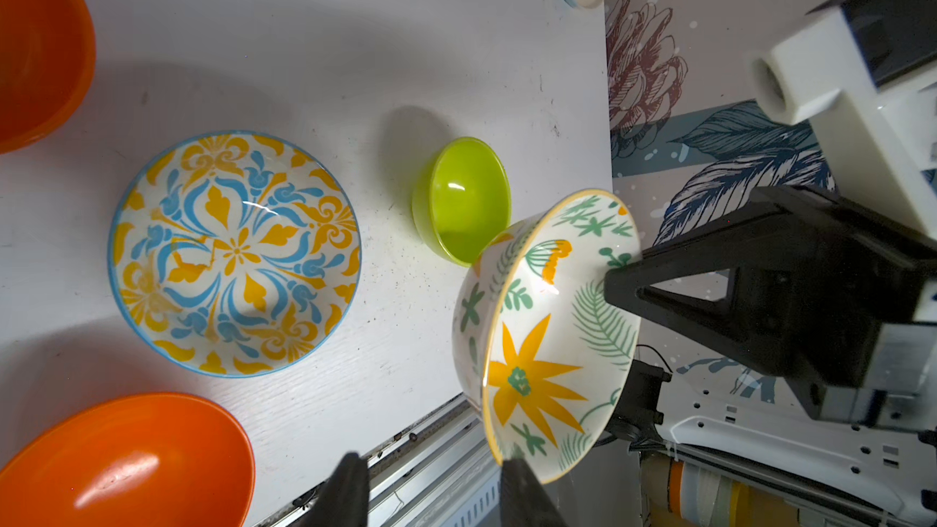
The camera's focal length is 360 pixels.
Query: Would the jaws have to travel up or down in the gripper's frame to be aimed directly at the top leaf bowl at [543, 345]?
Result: down
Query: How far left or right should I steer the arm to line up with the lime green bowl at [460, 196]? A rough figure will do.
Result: 2 centimetres right
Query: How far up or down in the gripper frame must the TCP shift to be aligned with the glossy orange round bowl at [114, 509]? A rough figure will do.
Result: 12 centimetres down
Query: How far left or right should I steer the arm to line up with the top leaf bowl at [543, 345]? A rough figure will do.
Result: 6 centimetres right
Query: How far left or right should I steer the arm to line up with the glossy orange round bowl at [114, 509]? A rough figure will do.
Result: 18 centimetres left
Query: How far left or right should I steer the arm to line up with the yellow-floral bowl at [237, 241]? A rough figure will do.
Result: 13 centimetres left
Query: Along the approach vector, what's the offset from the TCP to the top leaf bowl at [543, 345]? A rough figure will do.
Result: 10 centimetres
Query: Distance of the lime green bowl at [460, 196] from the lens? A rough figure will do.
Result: 37 centimetres
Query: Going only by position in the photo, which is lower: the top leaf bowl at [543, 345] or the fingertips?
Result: the fingertips
